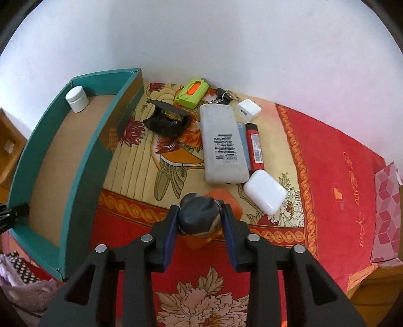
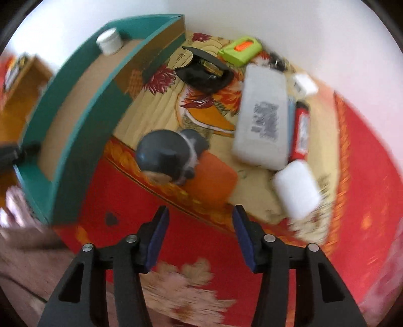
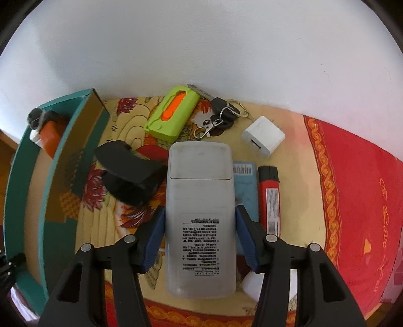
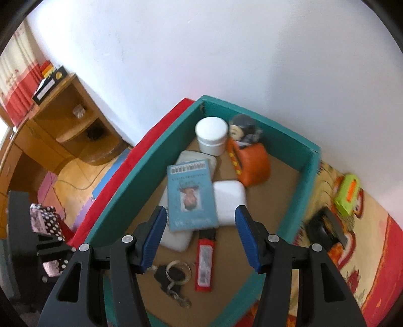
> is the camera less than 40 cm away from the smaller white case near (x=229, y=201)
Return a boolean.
True
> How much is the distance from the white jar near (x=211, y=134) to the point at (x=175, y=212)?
11.1 cm.
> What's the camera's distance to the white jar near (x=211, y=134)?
20.3 cm.
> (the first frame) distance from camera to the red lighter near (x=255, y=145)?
22.7 cm.
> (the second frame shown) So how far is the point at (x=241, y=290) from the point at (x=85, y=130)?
24.9 cm.
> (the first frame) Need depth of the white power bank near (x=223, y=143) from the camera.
21.0 cm.
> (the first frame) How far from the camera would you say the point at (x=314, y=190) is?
21.7 cm.
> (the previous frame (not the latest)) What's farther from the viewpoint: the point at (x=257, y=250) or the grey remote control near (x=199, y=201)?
The grey remote control near (x=199, y=201).
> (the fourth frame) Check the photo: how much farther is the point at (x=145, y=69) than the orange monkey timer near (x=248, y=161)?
10.7 cm.
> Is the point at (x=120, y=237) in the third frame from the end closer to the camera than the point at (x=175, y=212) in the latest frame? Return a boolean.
True
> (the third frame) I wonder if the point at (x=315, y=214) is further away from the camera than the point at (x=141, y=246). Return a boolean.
True
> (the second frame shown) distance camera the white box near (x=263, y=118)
14.4 cm.
